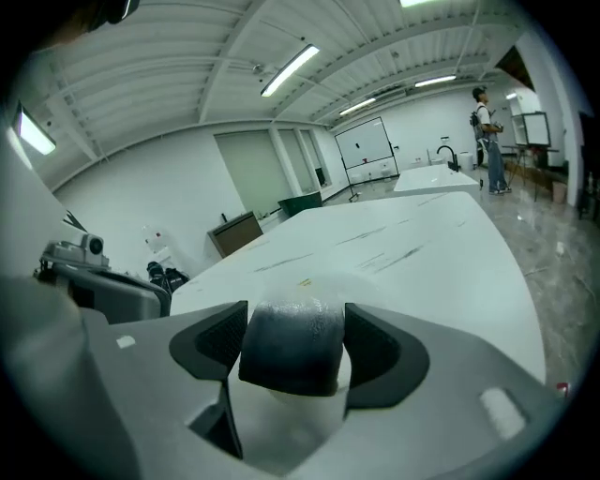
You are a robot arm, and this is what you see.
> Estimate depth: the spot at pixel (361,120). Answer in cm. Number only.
404.0
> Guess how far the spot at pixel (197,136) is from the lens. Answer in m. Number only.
2.070
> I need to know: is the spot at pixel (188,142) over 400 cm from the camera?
no
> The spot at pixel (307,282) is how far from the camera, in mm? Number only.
234
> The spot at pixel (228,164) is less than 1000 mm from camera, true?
no
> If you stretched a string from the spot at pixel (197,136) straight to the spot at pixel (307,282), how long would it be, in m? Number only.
3.376
